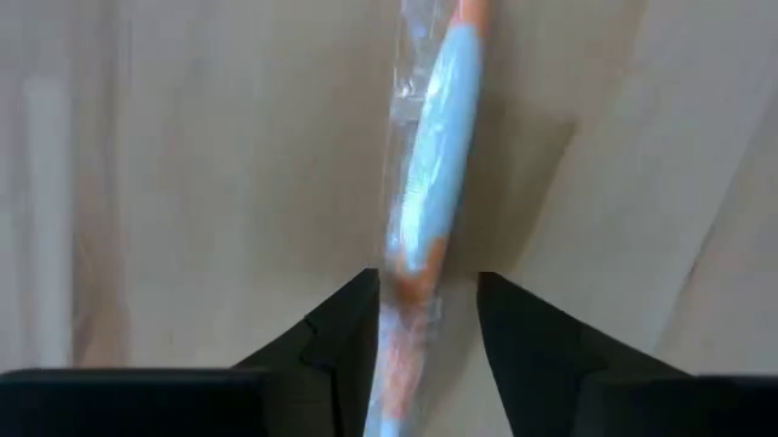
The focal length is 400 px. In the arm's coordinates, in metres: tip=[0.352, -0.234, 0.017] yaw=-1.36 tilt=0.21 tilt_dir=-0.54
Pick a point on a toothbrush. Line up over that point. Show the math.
Toothbrush: pixel (422, 220)
Where the gripper would land: (426, 288)
Offset right in the image: about -0.002 m
Offset up in the image: about 0.020 m
Image right, in the arm's axes = (cos(yaw), sin(yaw)) = (cos(-1.36), sin(-1.36)) = (0.209, -0.978)
Image up, in the arm's axes = (-sin(yaw), cos(yaw)) = (0.978, 0.209)
Move = offset right * image right + offset up * image up = -0.002 * (0.209, -0.978) + 0.020 * (0.978, 0.209) = (0.019, 0.006) m
Goal = tip + move = (0.352, -0.234) + (0.019, 0.006) = (0.371, -0.228) m
Length of the move = sqrt(0.019^2 + 0.006^2) = 0.01992 m
Lined up before moving (within 0.02 m)? 0.01992 < 0.02, so yes
